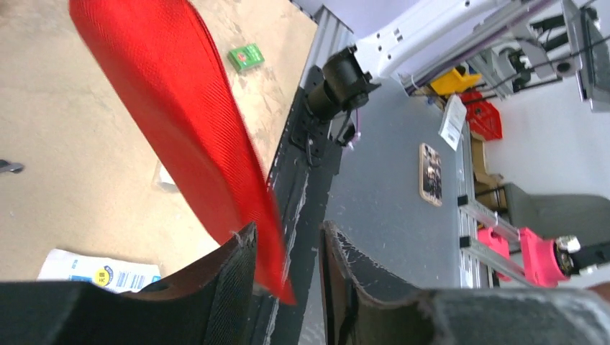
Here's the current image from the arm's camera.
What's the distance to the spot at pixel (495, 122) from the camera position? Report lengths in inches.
around 115.4in
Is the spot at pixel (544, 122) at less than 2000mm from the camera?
no
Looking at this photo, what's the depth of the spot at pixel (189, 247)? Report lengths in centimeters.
around 38.3cm
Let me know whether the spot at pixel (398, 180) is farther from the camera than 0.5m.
yes
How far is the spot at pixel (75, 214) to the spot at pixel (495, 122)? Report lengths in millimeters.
around 3343mm
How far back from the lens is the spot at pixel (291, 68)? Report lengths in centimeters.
around 59.9cm
